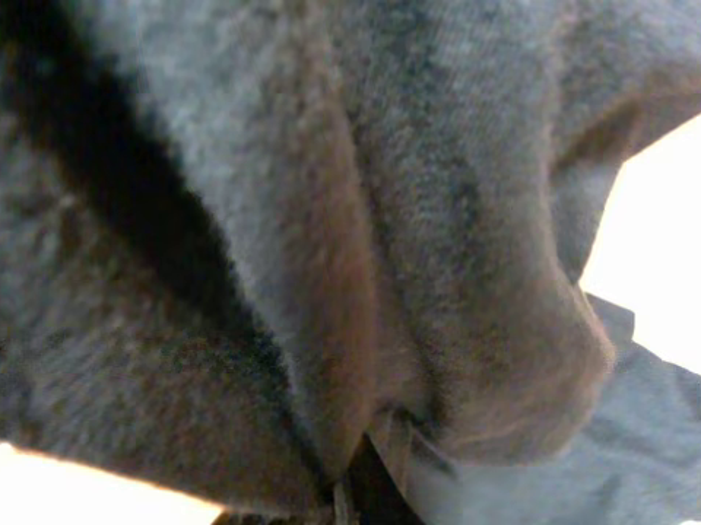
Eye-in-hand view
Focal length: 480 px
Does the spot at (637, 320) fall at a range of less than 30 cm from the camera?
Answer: Yes
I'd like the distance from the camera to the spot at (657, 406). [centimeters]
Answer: Estimated at 22.2 cm.
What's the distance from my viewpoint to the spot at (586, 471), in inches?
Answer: 8.8 in.
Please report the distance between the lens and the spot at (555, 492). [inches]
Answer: The spot at (555, 492) sits about 8.8 in away.
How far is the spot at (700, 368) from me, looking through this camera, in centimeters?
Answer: I'd say 22.3 cm.
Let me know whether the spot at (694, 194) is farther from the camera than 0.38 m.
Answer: No
